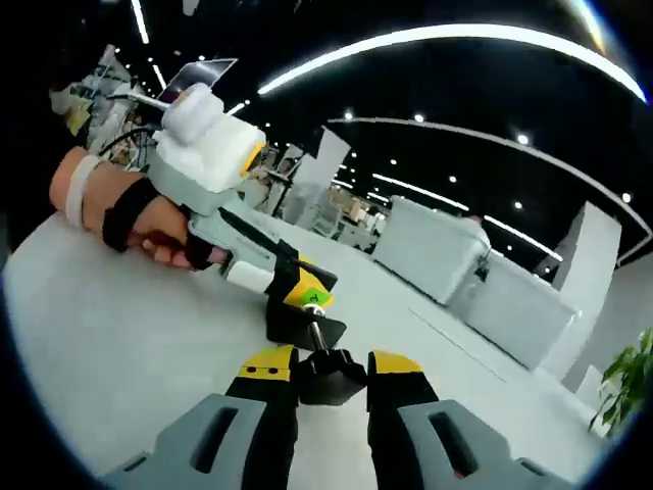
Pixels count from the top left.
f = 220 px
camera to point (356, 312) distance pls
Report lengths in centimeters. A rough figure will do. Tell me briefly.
About 28 centimeters from the camera.
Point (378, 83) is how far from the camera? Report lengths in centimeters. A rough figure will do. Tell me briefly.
Depth: 256 centimeters.
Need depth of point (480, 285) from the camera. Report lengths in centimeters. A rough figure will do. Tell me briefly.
Maybe 60 centimeters.
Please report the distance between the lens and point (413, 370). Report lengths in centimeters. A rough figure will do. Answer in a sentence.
Point (413, 370) sits about 8 centimeters away.
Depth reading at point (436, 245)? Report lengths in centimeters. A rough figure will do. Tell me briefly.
About 70 centimeters from the camera.
